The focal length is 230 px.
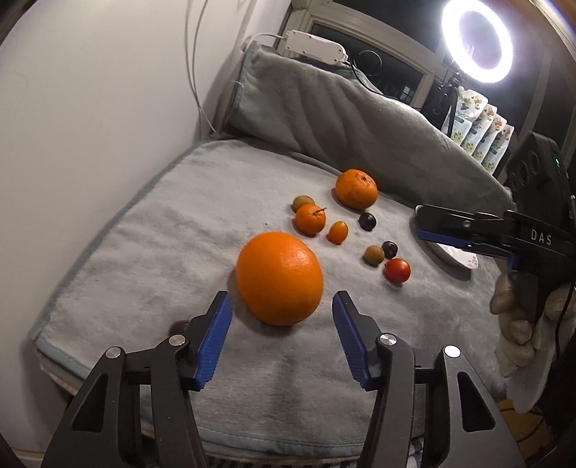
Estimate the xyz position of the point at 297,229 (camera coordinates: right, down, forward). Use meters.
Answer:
(0.012, -0.005, 0.275)

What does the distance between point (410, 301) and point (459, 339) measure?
9.8cm

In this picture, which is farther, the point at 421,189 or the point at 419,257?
the point at 421,189

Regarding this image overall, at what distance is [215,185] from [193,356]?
253mm

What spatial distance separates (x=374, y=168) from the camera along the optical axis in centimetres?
43.5

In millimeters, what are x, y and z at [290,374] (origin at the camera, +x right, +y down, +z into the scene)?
(2, 100, 141)

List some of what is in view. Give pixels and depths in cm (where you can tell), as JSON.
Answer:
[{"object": "lit ring light", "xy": [477, 40]}, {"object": "white power strip", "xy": [313, 48], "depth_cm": 34.4}, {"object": "grey fleece blanket", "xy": [146, 272], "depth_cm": 15.9}, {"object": "dark window", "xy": [380, 72]}, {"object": "white wall", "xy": [83, 102]}]

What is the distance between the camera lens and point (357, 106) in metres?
0.364

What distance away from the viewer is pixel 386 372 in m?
0.061

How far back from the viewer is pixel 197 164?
0.309 metres

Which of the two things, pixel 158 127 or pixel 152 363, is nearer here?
pixel 152 363

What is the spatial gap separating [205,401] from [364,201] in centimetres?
33.0

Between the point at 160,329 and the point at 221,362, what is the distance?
4.9 centimetres

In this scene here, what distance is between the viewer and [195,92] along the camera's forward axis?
0.281 meters

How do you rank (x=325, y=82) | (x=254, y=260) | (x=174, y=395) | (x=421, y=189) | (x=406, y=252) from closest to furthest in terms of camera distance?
(x=174, y=395) → (x=254, y=260) → (x=406, y=252) → (x=325, y=82) → (x=421, y=189)

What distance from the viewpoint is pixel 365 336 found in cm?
8.0

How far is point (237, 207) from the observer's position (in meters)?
0.266

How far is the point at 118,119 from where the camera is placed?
0.152m
